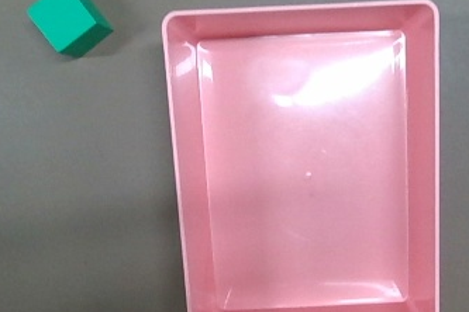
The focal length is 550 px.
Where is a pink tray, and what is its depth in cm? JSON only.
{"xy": [185, 190], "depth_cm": 52.1}
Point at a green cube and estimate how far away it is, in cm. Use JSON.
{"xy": [68, 18], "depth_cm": 51.6}
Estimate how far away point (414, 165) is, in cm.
56.2
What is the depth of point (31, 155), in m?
0.59
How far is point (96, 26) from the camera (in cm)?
52.7
